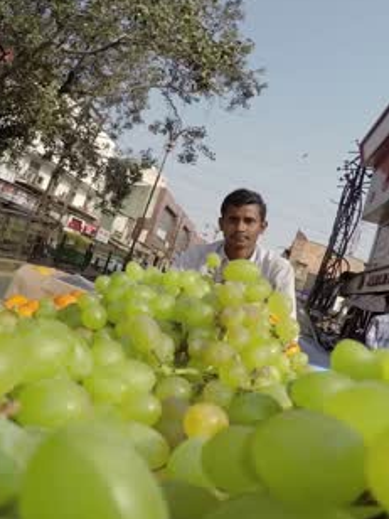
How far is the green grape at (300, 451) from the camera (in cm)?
8.3
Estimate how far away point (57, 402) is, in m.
0.123
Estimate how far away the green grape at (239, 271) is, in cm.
104.4
